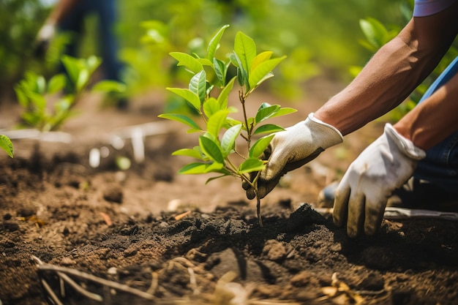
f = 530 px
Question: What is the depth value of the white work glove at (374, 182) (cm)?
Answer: 87.5 cm

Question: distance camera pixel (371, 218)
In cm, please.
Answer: 88.8 cm

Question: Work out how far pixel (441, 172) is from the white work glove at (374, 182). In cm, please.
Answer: 27.0 cm

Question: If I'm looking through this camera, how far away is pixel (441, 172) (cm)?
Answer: 107.0 cm

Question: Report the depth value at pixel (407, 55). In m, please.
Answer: 0.958 m

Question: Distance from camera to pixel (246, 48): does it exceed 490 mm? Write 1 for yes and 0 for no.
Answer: 1

